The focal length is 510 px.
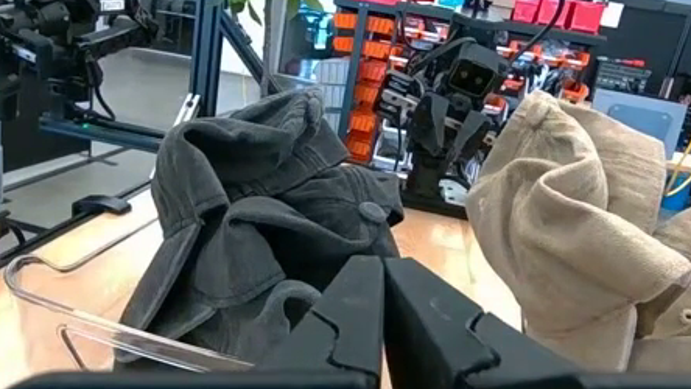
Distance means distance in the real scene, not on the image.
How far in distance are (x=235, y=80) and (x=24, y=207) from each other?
7.102 ft

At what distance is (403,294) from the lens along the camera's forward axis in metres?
0.08

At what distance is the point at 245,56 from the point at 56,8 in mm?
279

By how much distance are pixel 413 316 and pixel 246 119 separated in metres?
0.28

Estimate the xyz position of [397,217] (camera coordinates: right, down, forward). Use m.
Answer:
(0.036, 0.015, 0.350)

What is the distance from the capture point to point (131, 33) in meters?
0.83

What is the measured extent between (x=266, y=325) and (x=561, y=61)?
94.12 inches

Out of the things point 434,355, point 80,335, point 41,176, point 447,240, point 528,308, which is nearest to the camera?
point 434,355

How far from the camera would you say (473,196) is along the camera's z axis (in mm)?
296

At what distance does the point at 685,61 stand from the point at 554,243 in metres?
3.87

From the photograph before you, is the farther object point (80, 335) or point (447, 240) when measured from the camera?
point (447, 240)

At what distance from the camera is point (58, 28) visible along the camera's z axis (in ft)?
2.41

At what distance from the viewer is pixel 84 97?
81.3 cm

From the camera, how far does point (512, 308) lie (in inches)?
20.78

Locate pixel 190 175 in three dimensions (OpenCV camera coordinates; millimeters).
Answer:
(-73, -9, 235)

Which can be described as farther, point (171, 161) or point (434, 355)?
point (171, 161)

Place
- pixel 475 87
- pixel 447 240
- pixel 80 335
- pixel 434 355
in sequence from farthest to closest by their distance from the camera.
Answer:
pixel 447 240, pixel 475 87, pixel 80 335, pixel 434 355

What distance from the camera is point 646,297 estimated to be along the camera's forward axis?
19.3 centimetres

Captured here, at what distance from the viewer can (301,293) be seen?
0.734 ft

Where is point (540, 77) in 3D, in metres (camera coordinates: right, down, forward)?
(0.887, -0.536, 2.294)

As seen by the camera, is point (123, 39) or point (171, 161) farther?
point (123, 39)

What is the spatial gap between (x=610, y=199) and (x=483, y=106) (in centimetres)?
29.9

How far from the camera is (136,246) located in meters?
0.51
